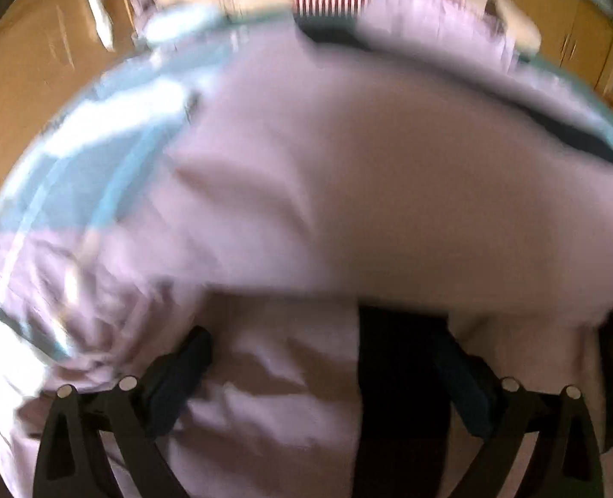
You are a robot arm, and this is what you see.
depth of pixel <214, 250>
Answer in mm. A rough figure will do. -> 89 mm
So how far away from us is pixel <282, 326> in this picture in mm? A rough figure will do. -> 98 mm
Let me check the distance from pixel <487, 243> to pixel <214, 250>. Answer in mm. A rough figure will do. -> 97 mm
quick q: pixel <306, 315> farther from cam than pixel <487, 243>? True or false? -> true
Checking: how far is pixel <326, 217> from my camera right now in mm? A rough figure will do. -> 84 mm
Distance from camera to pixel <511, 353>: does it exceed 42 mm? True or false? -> true
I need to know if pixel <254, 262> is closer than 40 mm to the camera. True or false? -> false
